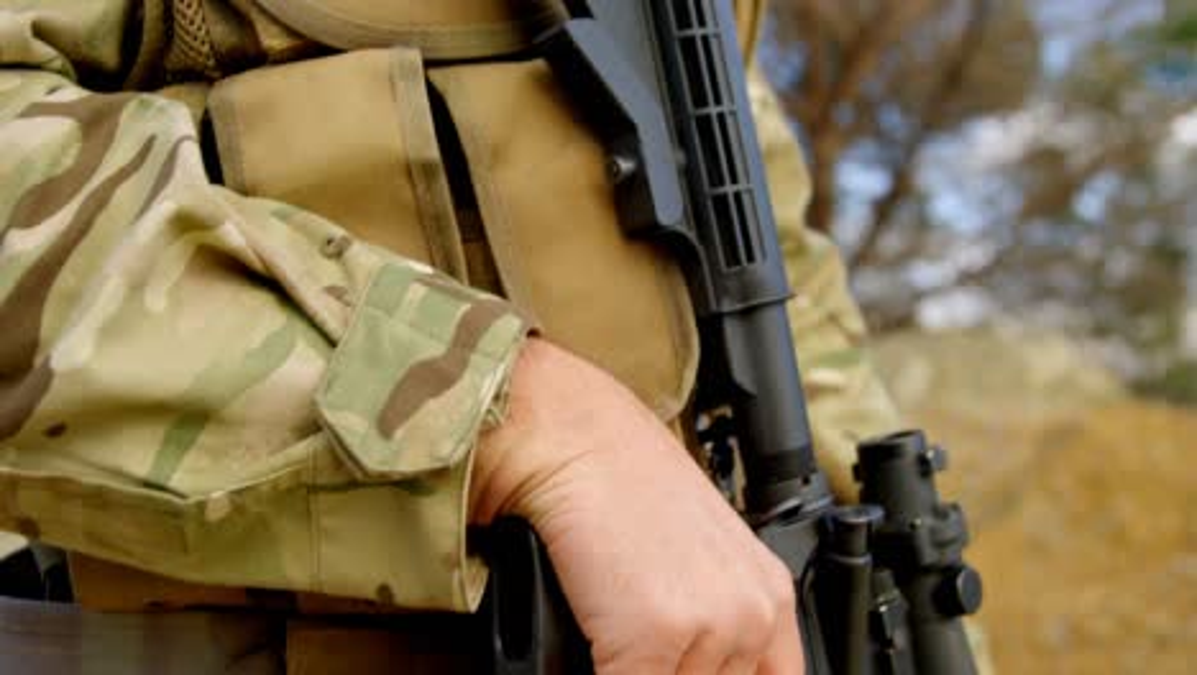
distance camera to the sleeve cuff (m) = 0.93
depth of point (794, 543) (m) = 1.10
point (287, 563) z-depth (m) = 0.96
